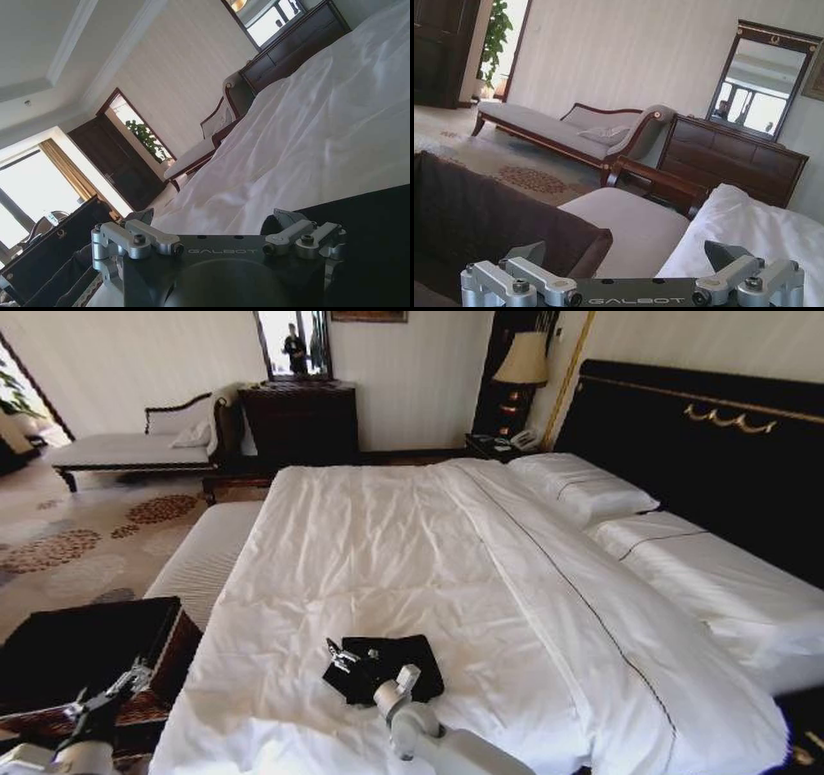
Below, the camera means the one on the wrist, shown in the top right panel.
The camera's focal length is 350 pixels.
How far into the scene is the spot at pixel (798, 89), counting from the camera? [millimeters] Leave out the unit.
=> 3251
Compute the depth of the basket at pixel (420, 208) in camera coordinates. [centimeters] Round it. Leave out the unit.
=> 65
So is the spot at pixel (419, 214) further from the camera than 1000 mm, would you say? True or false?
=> false
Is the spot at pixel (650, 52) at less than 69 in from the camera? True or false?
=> false
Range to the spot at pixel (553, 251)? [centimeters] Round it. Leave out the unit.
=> 60
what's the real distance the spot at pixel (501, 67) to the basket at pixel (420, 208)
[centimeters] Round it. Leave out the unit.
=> 462
